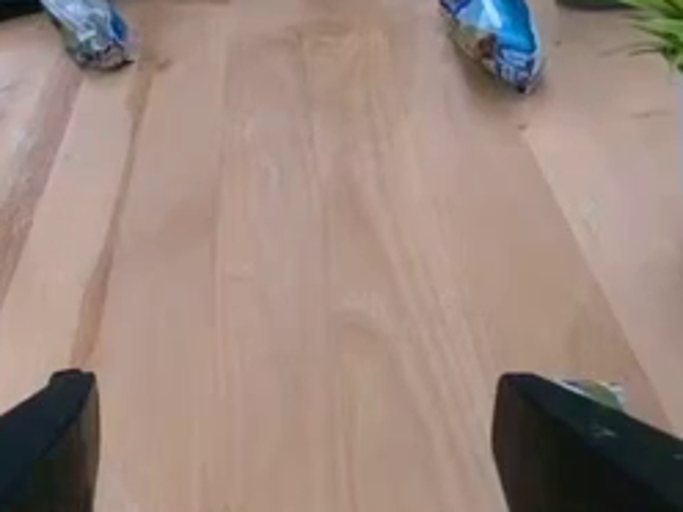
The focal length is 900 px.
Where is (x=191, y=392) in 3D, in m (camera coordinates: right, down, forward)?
(-0.054, 0.048, 0.314)

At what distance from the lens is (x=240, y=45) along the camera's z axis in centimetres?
55.5

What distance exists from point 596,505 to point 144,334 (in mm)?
274

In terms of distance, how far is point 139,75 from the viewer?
543mm

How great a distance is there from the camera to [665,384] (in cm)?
28.9

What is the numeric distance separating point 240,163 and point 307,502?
0.208 m

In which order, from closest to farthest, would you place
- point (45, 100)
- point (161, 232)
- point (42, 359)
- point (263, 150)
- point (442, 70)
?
point (42, 359)
point (161, 232)
point (263, 150)
point (442, 70)
point (45, 100)

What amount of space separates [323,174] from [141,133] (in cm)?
12.2

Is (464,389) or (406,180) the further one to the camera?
(406,180)

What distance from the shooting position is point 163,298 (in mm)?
359

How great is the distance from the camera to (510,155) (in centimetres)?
40.6

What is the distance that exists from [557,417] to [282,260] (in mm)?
278

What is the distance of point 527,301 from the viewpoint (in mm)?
328

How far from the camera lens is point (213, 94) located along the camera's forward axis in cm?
50.3

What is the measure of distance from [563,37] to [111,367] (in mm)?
302

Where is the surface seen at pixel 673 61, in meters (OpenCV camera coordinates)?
(0.096, -0.057, 0.280)

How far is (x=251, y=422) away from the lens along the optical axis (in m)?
0.298

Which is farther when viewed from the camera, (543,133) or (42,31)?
(42,31)

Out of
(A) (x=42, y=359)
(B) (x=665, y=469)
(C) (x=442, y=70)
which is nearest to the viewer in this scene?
(B) (x=665, y=469)

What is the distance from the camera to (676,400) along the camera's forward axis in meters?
0.284

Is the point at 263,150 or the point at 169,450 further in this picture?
the point at 263,150

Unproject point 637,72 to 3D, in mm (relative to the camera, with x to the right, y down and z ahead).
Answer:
(137, -87, 446)

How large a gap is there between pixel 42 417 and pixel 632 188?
32.4cm
